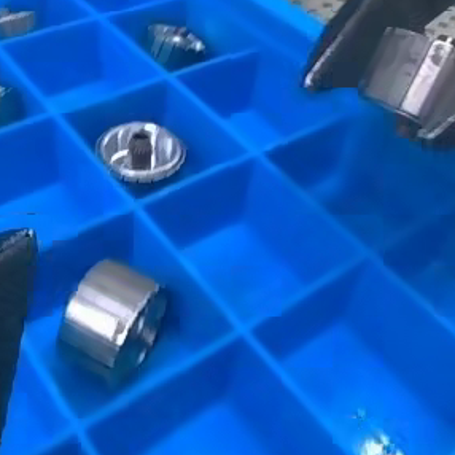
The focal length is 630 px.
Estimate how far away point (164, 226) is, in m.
0.229
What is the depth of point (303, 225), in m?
0.229
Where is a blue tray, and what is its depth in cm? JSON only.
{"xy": [312, 412], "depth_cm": 17.0}
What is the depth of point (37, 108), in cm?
25.8
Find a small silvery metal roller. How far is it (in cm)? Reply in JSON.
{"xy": [113, 312], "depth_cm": 19.0}
